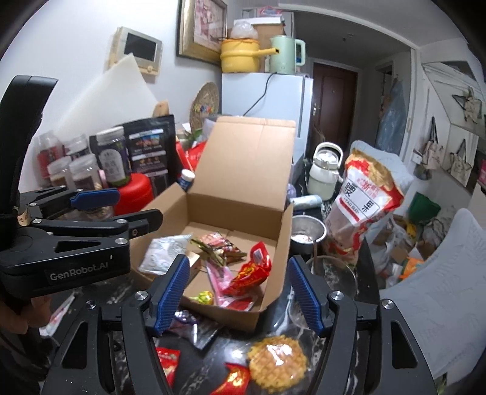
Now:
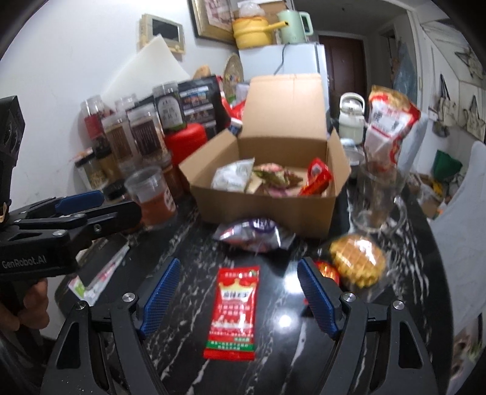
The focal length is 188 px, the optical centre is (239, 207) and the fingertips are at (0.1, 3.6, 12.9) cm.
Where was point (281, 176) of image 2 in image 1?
[219, 255]
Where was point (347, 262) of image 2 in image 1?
[259, 372]
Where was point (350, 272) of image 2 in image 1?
[260, 382]
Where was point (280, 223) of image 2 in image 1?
[203, 315]
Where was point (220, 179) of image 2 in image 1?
[150, 259]
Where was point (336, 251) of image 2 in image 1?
[252, 358]
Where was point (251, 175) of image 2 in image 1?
[187, 249]
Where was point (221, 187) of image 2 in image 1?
[149, 270]
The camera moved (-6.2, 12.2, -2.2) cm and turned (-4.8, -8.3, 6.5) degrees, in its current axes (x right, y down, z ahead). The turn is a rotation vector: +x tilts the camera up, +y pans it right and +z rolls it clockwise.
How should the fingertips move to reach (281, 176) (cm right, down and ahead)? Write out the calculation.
Match in image 1: (219, 255)
Lens distortion: small
With the camera's turn undone = (219, 255) rotated by (4.8, 8.3, -6.5) degrees = (251, 239)
Parallax in y = 239 - 176 = 63 px
Pixels from centre = 239 - 207 = 32 px
Depth = (focal length × move down - pixels from centre × move ahead) / parallax = (188 × 12.2 - 32 × (-2.2)) / 63 = (2293.6 - (-70.4)) / 63 = 2364 / 63 = 37.5 cm
Right of the camera ≈ 8.7 cm
Down from the camera ≈ -6.3 cm
From the fingertips = (right, down, depth) - fingertips = (8.7, -6.3, 37.5) - (0.1, 3.6, 12.9) = (8.6, -9.9, 24.6) cm
Between the fingers? no
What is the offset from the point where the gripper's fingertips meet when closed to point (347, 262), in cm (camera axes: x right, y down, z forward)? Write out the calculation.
Match in image 1: (259, 372)
Lens distortion: too large to triangulate
Depth ≈ 20.2 cm
Right of the camera ≈ 13.8 cm
Down from the camera ≈ 7.0 cm
From the fingertips = (right, down, depth) - fingertips = (13.8, 7.0, 20.2) - (0.1, 3.6, 12.9) = (13.7, 3.4, 7.3) cm
Between the fingers? no
